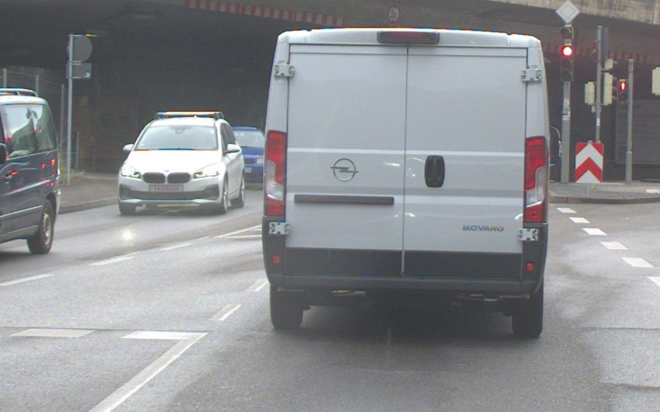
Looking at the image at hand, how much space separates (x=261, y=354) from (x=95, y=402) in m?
2.92

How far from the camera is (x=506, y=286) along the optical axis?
15.0 meters

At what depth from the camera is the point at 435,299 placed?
14994 mm

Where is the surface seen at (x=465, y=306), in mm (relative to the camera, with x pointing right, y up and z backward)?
(940, -694, -15007)

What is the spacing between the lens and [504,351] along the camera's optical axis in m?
15.3

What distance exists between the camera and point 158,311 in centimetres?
1795

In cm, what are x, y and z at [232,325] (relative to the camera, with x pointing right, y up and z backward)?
(-68, -83, -1506)

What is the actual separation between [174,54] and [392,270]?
200 feet

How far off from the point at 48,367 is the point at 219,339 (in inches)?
80.8

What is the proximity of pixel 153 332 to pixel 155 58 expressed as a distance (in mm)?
62324

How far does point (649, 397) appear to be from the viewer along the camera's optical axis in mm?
13061

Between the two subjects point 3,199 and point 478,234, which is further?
point 3,199

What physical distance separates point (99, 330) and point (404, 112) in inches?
116

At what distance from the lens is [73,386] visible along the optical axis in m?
12.8

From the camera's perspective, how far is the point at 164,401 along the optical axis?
40.0 ft

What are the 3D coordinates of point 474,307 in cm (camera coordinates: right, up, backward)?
(105, -74, -1582)

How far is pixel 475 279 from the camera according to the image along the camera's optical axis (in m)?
15.0

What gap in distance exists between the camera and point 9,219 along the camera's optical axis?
22486mm

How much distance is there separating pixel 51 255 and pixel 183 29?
41.2 meters

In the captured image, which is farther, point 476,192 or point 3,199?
point 3,199
